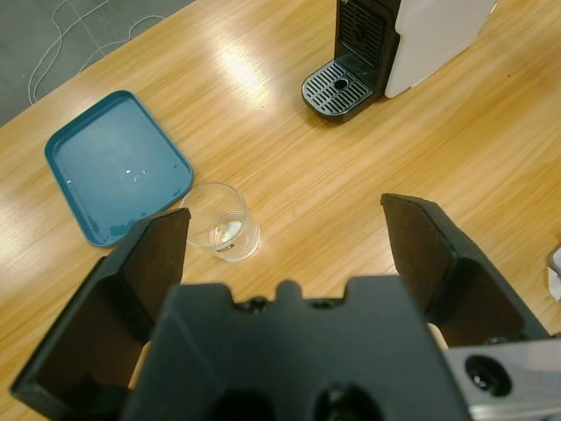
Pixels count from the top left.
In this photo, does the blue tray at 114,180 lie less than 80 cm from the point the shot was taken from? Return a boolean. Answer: true
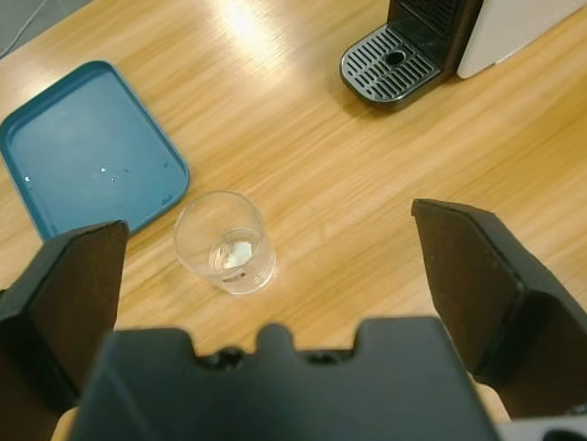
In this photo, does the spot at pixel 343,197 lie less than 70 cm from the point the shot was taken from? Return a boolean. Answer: true
